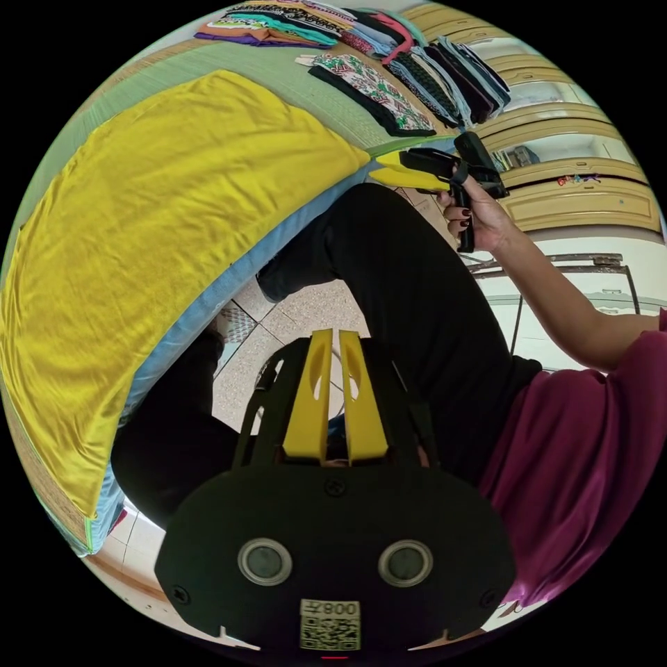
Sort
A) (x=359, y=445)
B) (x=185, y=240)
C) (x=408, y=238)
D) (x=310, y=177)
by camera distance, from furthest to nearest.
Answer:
(x=408, y=238) > (x=310, y=177) > (x=185, y=240) > (x=359, y=445)

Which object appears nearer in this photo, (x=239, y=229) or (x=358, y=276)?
(x=239, y=229)

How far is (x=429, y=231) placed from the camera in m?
0.33

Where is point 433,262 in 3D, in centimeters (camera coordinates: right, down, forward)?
(17.7, -14.0, 31.3)

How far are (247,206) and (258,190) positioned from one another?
1.21 inches

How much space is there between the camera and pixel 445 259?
0.32 m

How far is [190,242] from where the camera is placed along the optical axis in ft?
0.62

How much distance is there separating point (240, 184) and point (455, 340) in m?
0.42

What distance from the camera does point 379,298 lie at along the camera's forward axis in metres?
0.36

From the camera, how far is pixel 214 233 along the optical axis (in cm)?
20.1

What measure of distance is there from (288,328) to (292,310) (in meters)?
0.10

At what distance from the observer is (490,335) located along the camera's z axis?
30.8 centimetres

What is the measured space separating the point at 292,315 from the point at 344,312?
323 mm

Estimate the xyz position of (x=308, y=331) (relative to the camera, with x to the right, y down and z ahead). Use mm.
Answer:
(-149, -49, 1071)

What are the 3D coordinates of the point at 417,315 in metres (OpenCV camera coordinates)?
(0.144, -0.044, 0.323)

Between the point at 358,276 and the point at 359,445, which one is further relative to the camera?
the point at 358,276

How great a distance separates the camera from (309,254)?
0.48 m

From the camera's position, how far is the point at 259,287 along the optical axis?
0.93 meters

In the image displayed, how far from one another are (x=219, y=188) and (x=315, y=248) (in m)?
0.28

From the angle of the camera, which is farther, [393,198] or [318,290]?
[318,290]

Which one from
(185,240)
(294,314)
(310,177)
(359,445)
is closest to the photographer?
(359,445)

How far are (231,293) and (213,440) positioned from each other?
0.857 ft

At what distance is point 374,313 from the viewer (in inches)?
15.11
